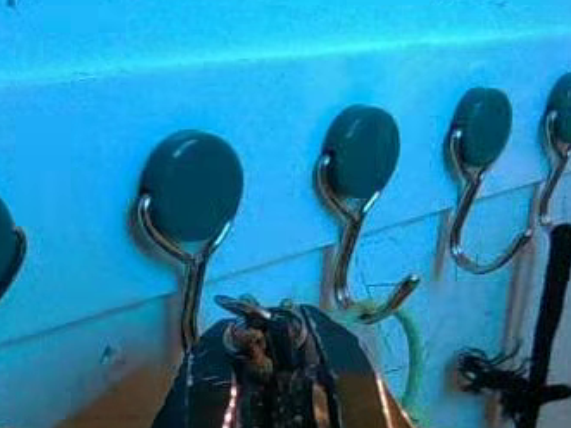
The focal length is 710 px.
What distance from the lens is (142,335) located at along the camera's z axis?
0.121 metres

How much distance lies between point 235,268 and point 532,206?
0.358ft

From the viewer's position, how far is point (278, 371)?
0.295ft

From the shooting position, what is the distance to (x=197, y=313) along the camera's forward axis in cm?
12.5

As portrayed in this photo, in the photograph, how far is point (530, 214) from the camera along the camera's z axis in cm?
20.9

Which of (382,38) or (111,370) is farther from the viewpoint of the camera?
(382,38)

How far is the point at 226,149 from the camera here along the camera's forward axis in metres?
0.121

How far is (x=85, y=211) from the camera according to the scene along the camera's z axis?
10.8 cm

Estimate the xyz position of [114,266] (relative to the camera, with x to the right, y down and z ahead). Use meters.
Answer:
(-0.028, 0.009, 0.114)

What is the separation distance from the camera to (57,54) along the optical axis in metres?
0.100

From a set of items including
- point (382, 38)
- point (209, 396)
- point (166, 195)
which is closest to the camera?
point (209, 396)

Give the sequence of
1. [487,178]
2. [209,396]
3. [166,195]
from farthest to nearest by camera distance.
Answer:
[487,178]
[166,195]
[209,396]

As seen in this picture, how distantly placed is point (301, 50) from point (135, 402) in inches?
2.82

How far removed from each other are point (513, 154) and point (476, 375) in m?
0.061

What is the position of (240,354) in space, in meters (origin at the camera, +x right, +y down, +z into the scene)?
(-0.006, 0.018, 0.091)

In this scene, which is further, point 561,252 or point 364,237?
point 561,252

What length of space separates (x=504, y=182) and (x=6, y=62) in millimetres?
139

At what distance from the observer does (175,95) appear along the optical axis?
11.6cm

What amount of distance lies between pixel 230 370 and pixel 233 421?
0.010 metres

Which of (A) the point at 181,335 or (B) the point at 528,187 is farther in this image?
(B) the point at 528,187

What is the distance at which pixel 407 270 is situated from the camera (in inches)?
6.88

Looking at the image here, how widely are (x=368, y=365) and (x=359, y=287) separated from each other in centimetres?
7.5

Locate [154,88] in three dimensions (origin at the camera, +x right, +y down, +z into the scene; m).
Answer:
(-0.021, -0.020, 0.113)
